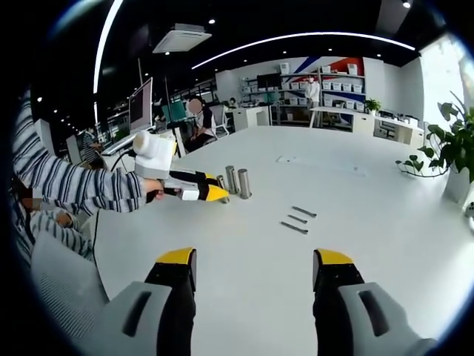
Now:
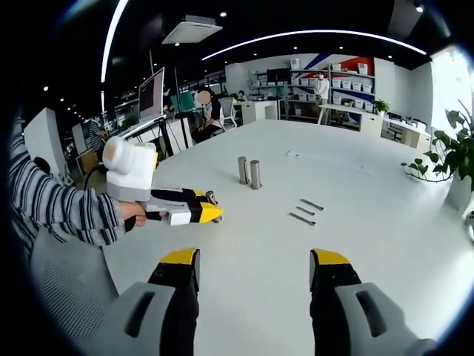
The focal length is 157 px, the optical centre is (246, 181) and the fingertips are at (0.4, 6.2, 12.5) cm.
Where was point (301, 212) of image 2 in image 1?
[293, 220]
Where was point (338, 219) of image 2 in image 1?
[331, 224]
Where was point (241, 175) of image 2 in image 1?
[230, 184]
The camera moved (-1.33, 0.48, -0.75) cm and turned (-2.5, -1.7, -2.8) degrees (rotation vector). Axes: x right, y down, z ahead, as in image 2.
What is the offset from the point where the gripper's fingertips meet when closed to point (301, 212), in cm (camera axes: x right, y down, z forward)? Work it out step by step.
Same point in image 1: (293, 220)
Lens distortion: small
Without the rotation = (293, 220) rotated by (2.5, 1.7, 2.8) degrees = (296, 215)
Shift in x = 296 − 301 = -5 px, too small to triangulate
Depth by eye ≈ 27.8 cm
Right of the camera ≈ 10.3 cm
Down from the camera ≈ 5.7 cm
Offset = (right, down, depth) − fingertips = (10.3, 5.7, 27.8) − (0.4, 6.2, 12.5) = (9.9, -0.5, 15.3) cm
Would closing now pinch that exact spot? no
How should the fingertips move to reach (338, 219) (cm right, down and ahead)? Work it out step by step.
Same point in image 1: (331, 224)
Lens distortion: too large to triangulate
Depth by eye ≈ 24.9 cm
Right of the camera ≈ 16.9 cm
Down from the camera ≈ 6.9 cm
Offset = (right, down, depth) − fingertips = (16.9, 6.9, 24.9) − (0.4, 6.2, 12.5) = (16.5, 0.7, 12.4) cm
Would closing now pinch that exact spot? no
